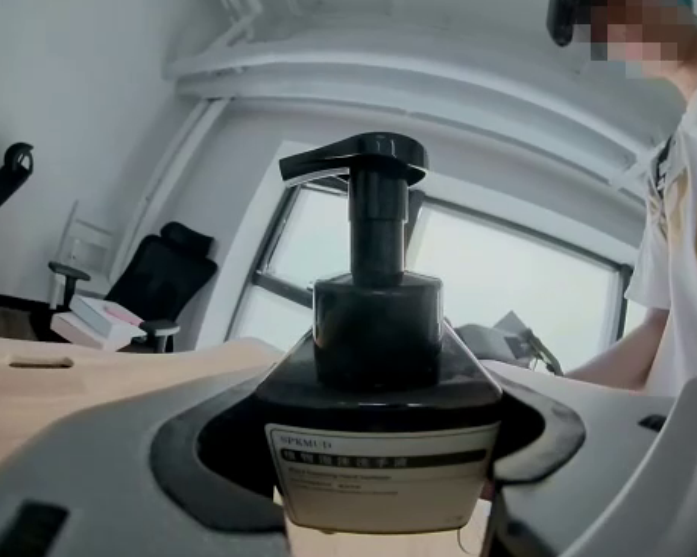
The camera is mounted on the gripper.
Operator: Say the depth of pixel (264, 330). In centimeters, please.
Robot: Somewhere near 151.8 cm.
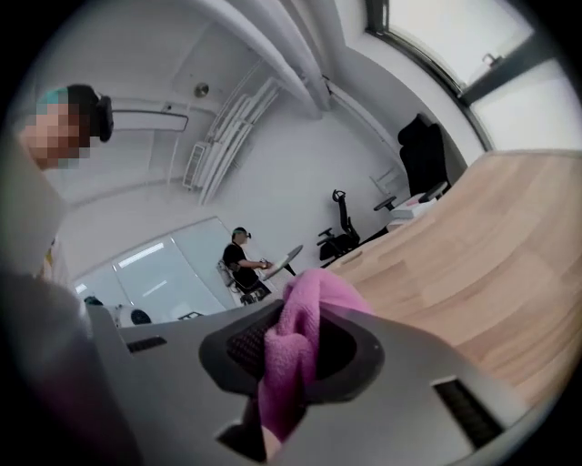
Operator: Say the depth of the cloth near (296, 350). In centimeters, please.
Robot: Somewhere near 6.6 cm.
